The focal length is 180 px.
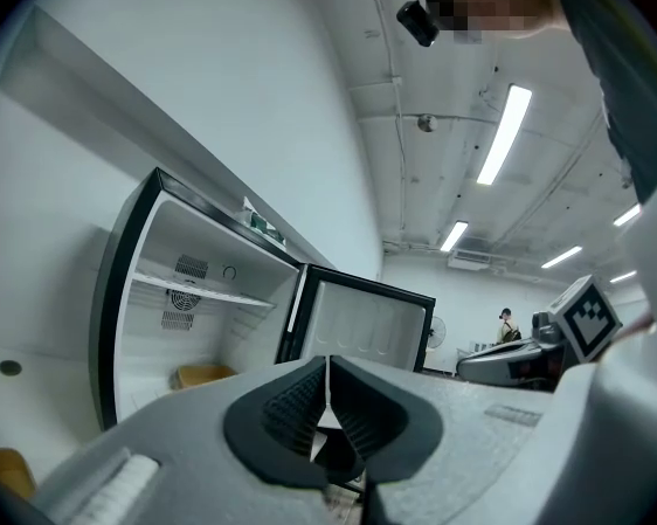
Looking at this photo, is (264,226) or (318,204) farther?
(318,204)

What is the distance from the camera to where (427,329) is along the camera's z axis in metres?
0.479

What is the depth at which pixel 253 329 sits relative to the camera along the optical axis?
0.483 m

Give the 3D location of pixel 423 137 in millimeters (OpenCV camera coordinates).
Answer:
(1196, -1608, 1824)

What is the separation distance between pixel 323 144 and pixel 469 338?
5.171 metres

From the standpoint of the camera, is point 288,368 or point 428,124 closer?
point 288,368

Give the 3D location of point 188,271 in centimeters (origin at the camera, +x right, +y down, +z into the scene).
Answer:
(-36.3, 2.1, 39.2)

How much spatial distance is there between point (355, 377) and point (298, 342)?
40.3cm

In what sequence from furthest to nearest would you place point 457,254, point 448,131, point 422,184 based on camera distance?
point 457,254
point 422,184
point 448,131

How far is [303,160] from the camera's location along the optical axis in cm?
87.2

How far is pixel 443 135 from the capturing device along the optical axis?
5.578 feet

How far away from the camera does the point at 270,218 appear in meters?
0.818

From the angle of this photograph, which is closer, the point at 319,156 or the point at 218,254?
the point at 218,254

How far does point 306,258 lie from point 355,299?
83.6 centimetres

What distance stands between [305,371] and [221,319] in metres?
0.548

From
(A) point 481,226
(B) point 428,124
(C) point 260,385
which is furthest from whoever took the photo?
(A) point 481,226

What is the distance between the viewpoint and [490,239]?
3.348m

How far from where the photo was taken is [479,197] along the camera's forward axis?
7.888 ft

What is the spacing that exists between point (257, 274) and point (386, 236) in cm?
411.5

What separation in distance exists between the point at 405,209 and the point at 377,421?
374.6 centimetres

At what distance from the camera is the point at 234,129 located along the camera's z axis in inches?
18.59

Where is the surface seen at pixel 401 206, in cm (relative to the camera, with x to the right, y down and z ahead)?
(133.2, -104.0, 302.7)

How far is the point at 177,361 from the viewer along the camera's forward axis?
0.356 metres
